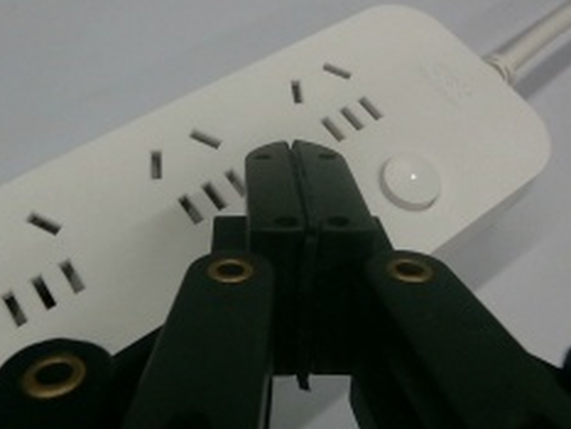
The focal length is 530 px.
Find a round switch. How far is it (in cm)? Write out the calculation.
Pixel: (410, 170)
Edge pixels: (383, 182), (439, 182)
Size in the image = 439 − 383 = 56 px
True size ≈ 1.4 cm
Distance = focal length × true size ÷ size in the image = 530 × 1.4 ÷ 56 = 13.2 cm
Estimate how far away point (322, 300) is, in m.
0.086
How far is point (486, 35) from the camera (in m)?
0.203
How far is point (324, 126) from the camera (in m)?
0.139
